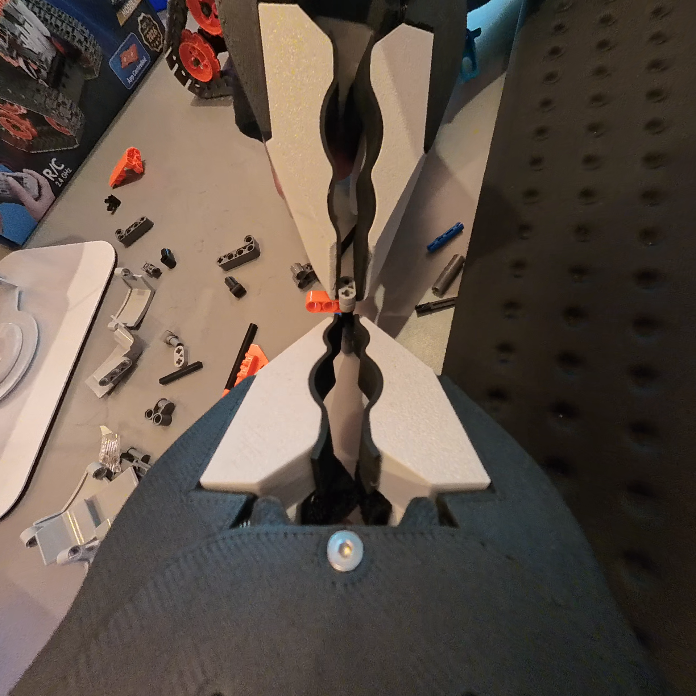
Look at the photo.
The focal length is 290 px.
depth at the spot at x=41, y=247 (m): 0.29
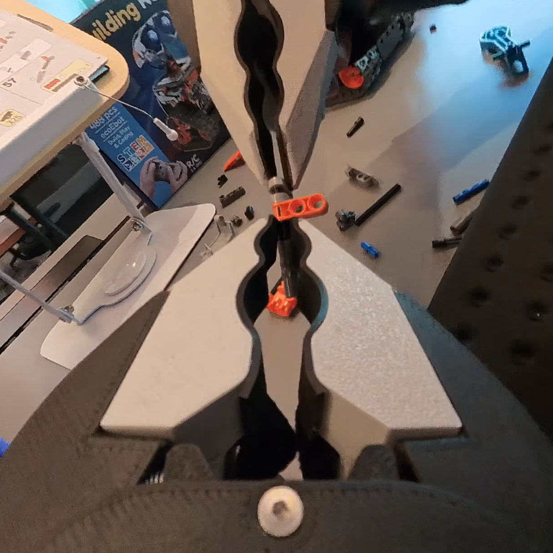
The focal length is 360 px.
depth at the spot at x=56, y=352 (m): 0.41
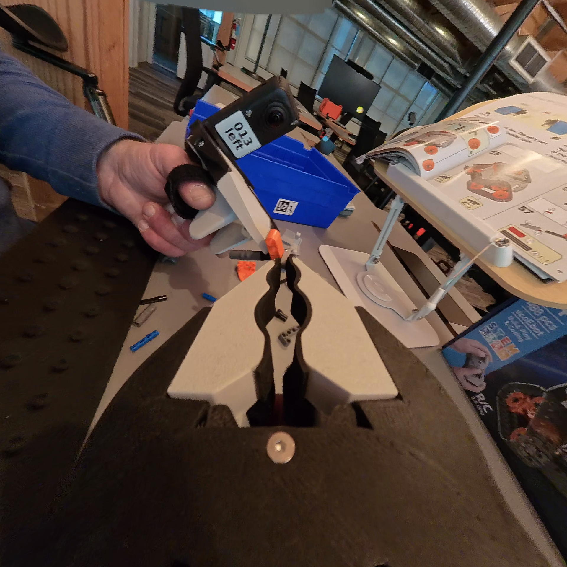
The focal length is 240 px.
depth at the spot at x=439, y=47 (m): 4.78
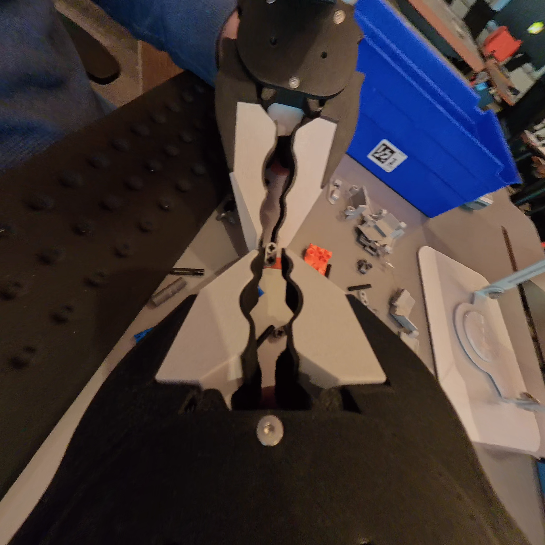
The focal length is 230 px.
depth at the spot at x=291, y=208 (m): 0.16
